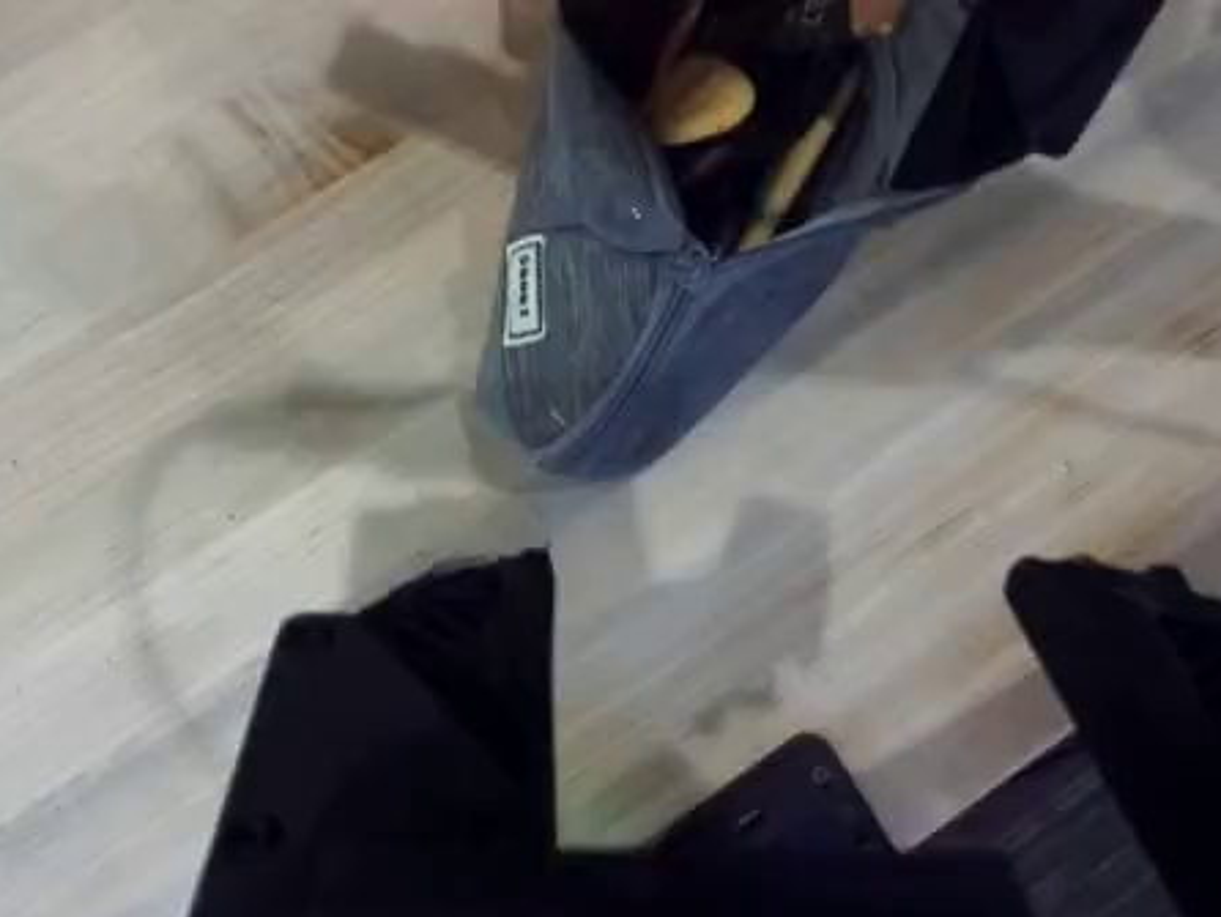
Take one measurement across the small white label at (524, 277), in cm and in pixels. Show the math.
Physical span ~ 3.7 cm
Endpoints: (524, 239), (524, 343)
Span in pixels = 343 - 239 = 104 px
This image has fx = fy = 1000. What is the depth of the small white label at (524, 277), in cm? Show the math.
Depth = focal length * physical span / span in pixels = 1000 * 3.7 / 104 = 35.6 cm
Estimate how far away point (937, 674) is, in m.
0.43
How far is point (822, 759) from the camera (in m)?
0.41
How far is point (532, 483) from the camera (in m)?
0.40
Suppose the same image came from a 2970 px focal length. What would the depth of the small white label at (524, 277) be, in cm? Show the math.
Depth = focal length * physical span / span in pixels = 2970 * 3.7 / 104 = 105.7 cm
